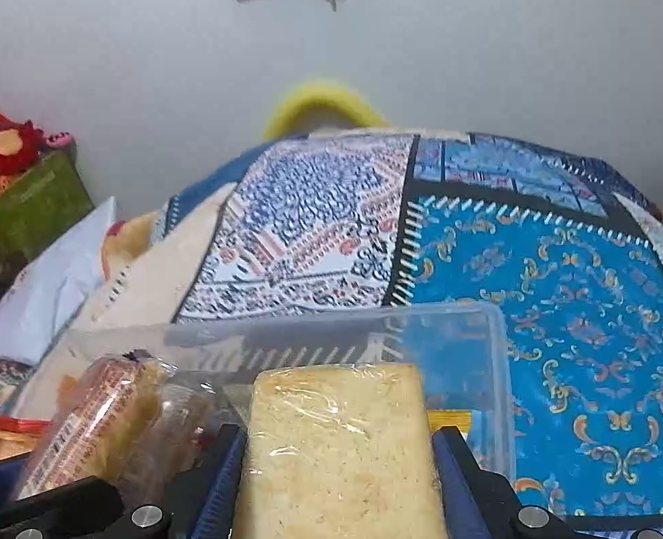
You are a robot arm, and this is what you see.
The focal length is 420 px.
Estimate how far point (143,187) lies from point (51,114) in the physical scene. Report lengths in cm. Return JSON. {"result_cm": 52.5}
At what distance from the camera does point (369,519) appear? Report lengths in cm. Return JSON. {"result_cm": 8.5}
How far do you reckon point (565,223) is from point (369,519)? Report lengths in cm. Return JSON. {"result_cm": 31.3}
how far away is point (143,187) from the camera in this shot
Report lengths in cm. Return JSON. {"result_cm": 145.7}
Depth of point (51,114) from the viewer? Report lengths in cm. Return JSON. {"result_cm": 129.9}
Looking at this photo, what's the depth of point (118,30)? Report lengths in cm. Return JSON. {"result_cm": 108.2}
